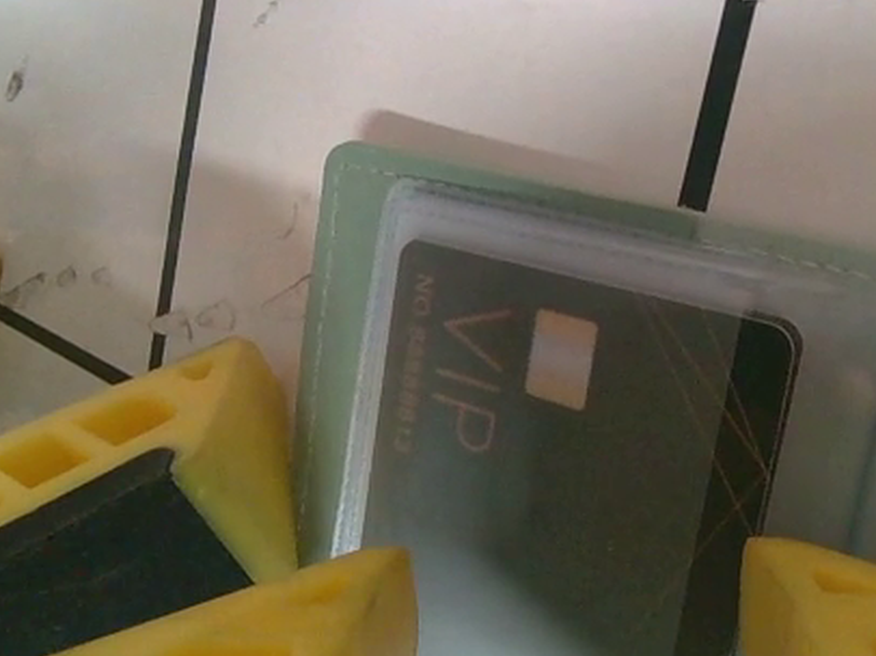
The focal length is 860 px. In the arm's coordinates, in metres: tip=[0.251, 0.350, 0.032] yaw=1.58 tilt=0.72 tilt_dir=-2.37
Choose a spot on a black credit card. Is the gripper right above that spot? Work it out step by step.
Black credit card: at (579, 436)
Going straight down, the gripper lands at: (620, 563)
Error right in the image ≈ -0.005 m
Error up in the image ≈ 0.015 m
Image right, in the arm's axes = (cos(yaw), sin(yaw)) = (cos(1.58), sin(1.58)) = (-0.009, 1.000)
Image up, in the arm's axes = (-sin(yaw), cos(yaw)) = (-1.000, -0.009)
Move = error right × image right + error up × image up = -0.005 × (-0.009, 1.000) + 0.015 × (-1.000, -0.009) = (-0.015, -0.005) m
Target = tip + move = (0.251, 0.350) + (-0.015, -0.005) = (0.236, 0.345) m
Length of the move = √((-0.015)² + (-0.005)²) = 0.016 m
Lined up (within 0.02 m)? 0.016 < 0.02, so yes
